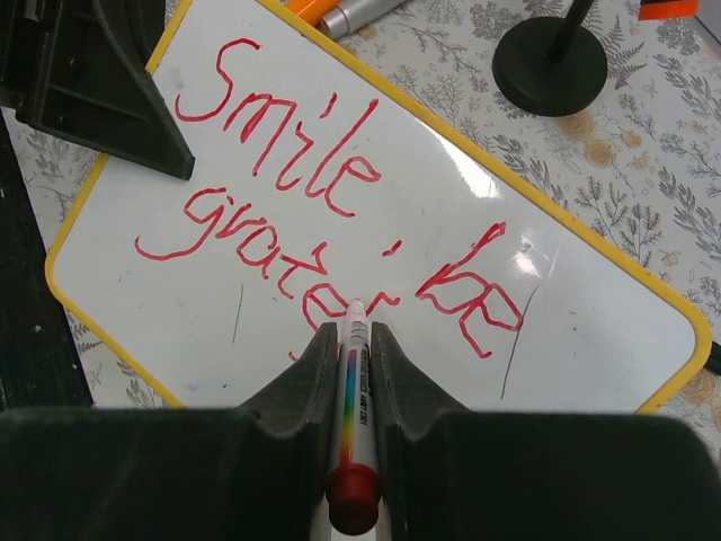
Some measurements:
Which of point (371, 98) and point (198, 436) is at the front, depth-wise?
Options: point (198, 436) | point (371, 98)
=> point (198, 436)
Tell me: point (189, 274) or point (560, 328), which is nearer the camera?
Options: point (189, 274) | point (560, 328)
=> point (560, 328)
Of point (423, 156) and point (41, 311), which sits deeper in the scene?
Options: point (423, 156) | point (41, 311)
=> point (41, 311)
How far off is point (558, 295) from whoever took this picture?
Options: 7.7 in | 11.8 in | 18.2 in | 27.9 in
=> 7.7 in
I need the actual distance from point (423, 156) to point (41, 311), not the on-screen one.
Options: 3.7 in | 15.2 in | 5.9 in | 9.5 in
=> 15.2 in
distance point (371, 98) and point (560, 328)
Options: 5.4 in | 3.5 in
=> 5.4 in
